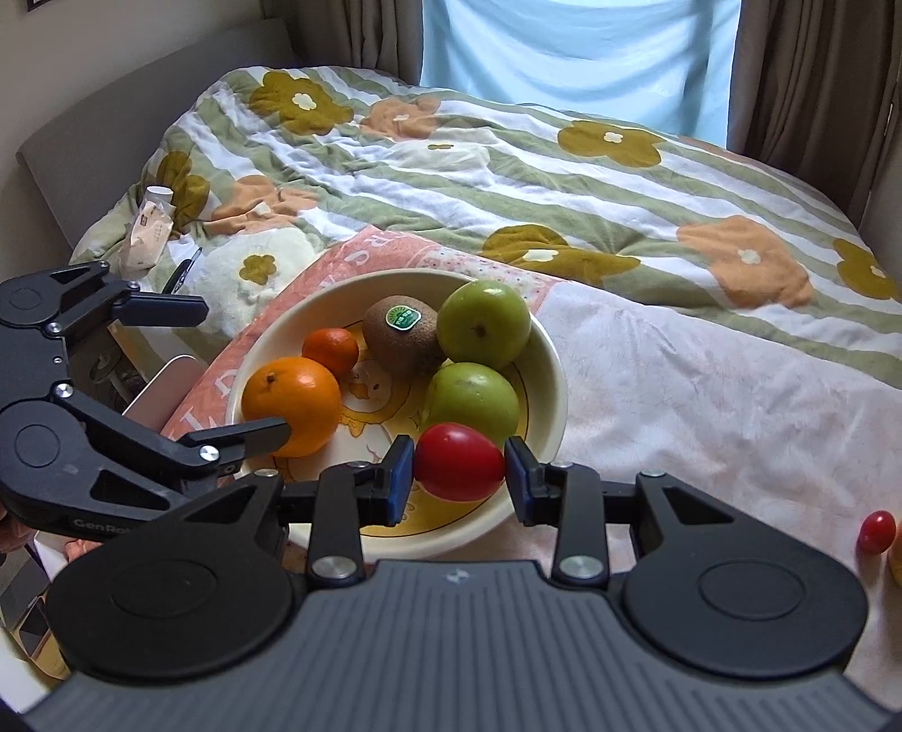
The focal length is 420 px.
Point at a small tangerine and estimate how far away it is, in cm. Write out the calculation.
Position in the image: (331, 349)
Opposite edges: (309, 333), (356, 363)
Apparent size = √((356 − 309)² + (363 − 333)²) = 56 px
Actual size ≈ 3.6 cm
Distance from the camera = focal length × actual size ÷ apparent size = 420 × 3.6 ÷ 56 = 27.0 cm
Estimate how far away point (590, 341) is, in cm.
28.4
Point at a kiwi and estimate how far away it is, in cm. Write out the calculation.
Position in the image: (402, 337)
Opposite edges: (394, 295), (410, 378)
Apparent size = √((410 − 394)² + (378 − 295)²) = 85 px
Actual size ≈ 5.4 cm
Distance from the camera = focal length × actual size ÷ apparent size = 420 × 5.4 ÷ 85 = 26.7 cm
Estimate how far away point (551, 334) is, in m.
0.291
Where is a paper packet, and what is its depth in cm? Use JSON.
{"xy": [150, 237], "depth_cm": 69.6}
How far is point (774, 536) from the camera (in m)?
0.053
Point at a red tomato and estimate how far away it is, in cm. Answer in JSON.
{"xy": [460, 461], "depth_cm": 13.3}
